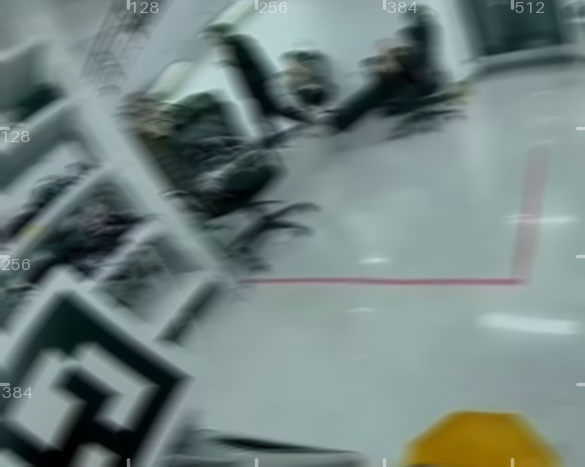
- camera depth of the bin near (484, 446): 33.8 cm
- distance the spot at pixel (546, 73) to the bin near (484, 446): 536.6 cm
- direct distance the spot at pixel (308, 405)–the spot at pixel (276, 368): 27.0 cm
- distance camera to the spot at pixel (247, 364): 125.1 cm
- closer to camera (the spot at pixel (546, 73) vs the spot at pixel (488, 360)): The spot at pixel (488, 360)
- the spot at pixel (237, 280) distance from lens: 208.6 cm
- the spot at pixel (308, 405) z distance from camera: 86.8 cm
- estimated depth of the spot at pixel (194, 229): 241.9 cm
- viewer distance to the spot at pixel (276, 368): 111.6 cm
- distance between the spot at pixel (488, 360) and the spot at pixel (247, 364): 98.7 cm
